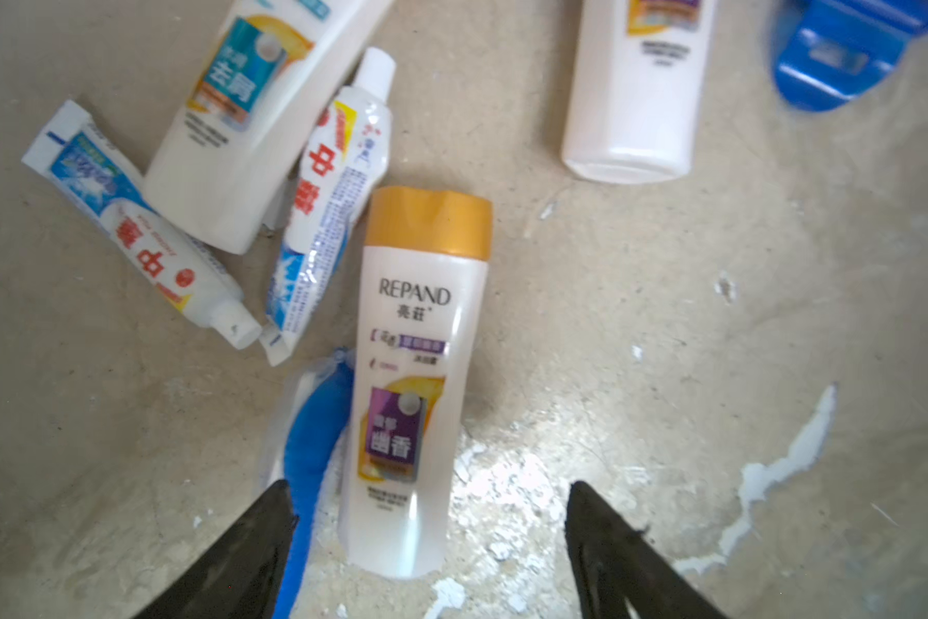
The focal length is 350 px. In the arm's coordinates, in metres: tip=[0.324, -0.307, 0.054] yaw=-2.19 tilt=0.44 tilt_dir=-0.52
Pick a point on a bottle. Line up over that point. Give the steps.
Bottle: pixel (418, 322)
Spot straight below the gripper: (432, 471)
Gap right in the picture ≈ -0.004 m
Gap up in the picture ≈ 0.045 m
Picture right, in the arm's axes = (cos(yaw), sin(yaw)) = (cos(-2.19), sin(-2.19)) = (-0.580, -0.814)
Picture up, in the arm's axes = (-sin(yaw), cos(yaw)) = (0.814, -0.580)
Move = gap right × picture right + gap up × picture up = -0.004 × (-0.580, -0.814) + 0.045 × (0.814, -0.580) = (0.039, -0.023) m
Goal = tip + move = (0.324, -0.307) + (0.039, -0.023) = (0.363, -0.330) m
Length of the move = √(0.039² + (-0.023)²) = 0.045 m
Lined up before moving (within 0.02 m)? 0.045 ≥ 0.02, so no
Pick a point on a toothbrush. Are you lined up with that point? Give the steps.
Toothbrush: pixel (311, 429)
Spot straight below the gripper: (432, 471)
Gap right in the picture ≈ -0.042 m
Gap up in the picture ≈ 0.011 m
Picture right, in the arm's axes = (cos(yaw), sin(yaw)) = (cos(-2.19), sin(-2.19)) = (-0.580, -0.814)
Picture up, in the arm's axes = (-sin(yaw), cos(yaw)) = (0.814, -0.580)
Move = gap right × picture right + gap up × picture up = -0.042 × (-0.580, -0.814) + 0.011 × (0.814, -0.580) = (0.033, 0.028) m
Goal = tip + move = (0.324, -0.307) + (0.033, 0.028) = (0.357, -0.279) m
Length of the move = √(0.033² + 0.028²) = 0.043 m
Lined up (within 0.02 m)? 0.043 ≥ 0.02, so no
